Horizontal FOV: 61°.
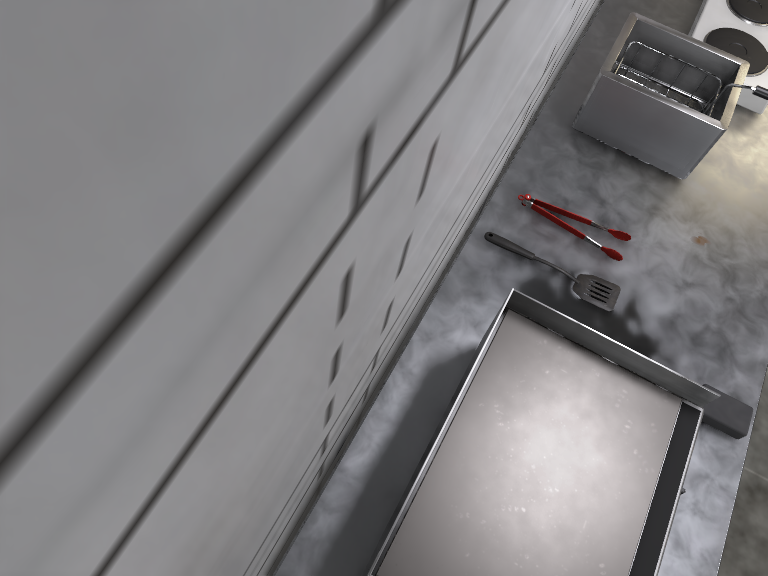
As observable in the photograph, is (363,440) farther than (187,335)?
Yes

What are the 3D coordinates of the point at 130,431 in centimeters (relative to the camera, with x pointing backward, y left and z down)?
(-28.0, 10.9, 6.2)

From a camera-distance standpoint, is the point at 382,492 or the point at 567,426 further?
the point at 382,492

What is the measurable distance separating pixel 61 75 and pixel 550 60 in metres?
1.39

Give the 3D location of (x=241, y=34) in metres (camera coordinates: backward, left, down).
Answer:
(-0.207, 0.045, -0.081)

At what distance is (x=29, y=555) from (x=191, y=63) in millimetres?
195

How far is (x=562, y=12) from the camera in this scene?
1.12 m

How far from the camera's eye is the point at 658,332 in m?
1.45

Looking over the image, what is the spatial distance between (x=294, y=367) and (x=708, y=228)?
140.6 cm

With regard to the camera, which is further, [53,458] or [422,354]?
[422,354]

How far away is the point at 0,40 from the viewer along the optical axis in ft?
0.42

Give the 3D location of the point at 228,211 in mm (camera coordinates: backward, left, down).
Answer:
(-262, 63, -31)

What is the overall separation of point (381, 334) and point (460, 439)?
9.97 inches

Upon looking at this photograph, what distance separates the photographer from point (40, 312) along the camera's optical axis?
181 mm

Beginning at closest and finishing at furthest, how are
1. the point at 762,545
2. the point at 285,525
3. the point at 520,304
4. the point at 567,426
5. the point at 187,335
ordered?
the point at 187,335 < the point at 285,525 < the point at 567,426 < the point at 520,304 < the point at 762,545

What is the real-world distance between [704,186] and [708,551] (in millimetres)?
903

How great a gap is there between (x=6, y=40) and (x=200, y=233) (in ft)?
0.41

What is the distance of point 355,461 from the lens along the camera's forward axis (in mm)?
1231

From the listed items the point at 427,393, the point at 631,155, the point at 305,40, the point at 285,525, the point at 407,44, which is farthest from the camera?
the point at 631,155

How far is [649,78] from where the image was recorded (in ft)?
5.70

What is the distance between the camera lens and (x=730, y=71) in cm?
163.6

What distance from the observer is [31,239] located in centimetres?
16.3

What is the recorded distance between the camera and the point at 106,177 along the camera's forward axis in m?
0.18
